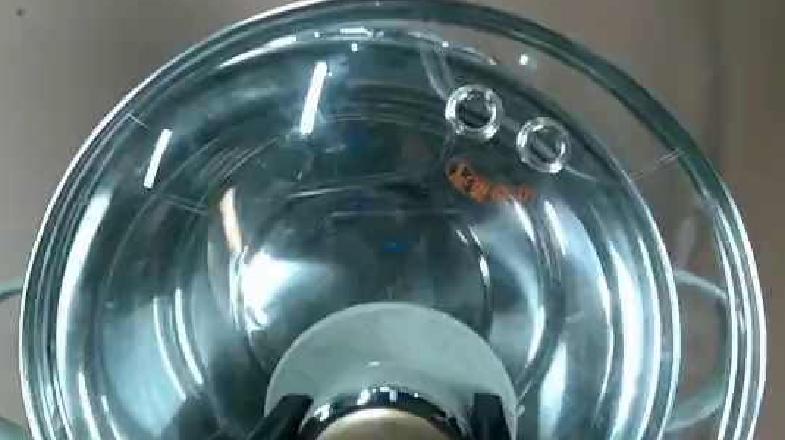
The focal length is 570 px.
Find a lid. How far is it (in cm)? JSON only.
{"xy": [339, 154], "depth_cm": 24.3}
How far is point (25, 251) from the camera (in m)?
0.318
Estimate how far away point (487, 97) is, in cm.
21.7
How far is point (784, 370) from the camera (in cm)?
37.7
